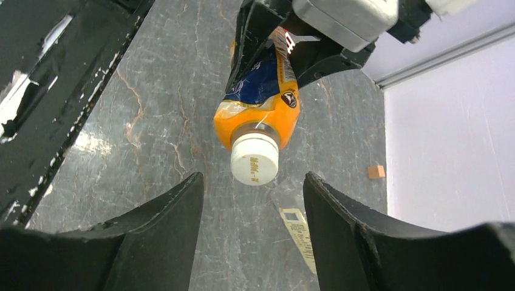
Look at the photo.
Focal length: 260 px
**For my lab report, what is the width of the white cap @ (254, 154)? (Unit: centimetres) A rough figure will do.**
Roughly 3 centimetres.

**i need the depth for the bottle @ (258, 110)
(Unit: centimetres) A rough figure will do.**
Roughly 18 centimetres.

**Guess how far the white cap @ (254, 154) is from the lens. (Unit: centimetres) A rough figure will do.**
Roughly 15 centimetres.

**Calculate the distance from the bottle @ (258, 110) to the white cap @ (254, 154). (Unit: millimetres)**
Roughly 39 millimetres.

